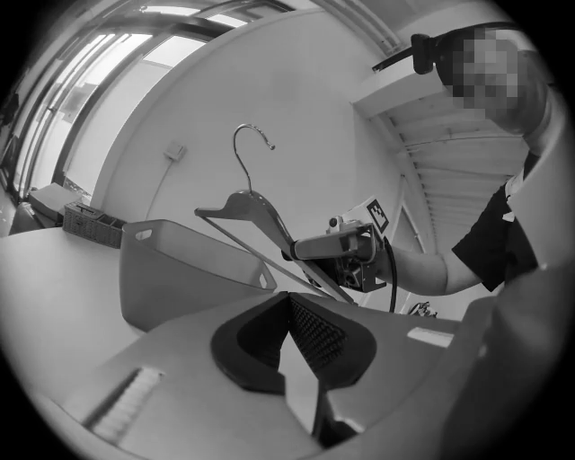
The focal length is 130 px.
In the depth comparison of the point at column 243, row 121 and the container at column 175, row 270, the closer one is the container at column 175, row 270.
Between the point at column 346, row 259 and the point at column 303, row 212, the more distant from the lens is the point at column 303, row 212.
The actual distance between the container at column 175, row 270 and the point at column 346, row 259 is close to 11.9 inches.
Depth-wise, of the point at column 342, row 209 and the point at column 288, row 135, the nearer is the point at column 288, row 135.
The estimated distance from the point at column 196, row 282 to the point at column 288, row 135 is 34.5 inches.
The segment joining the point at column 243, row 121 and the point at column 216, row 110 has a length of 6.4 inches.
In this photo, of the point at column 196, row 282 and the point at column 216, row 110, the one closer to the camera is the point at column 196, row 282.
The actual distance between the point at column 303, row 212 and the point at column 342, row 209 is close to 14.8 inches.
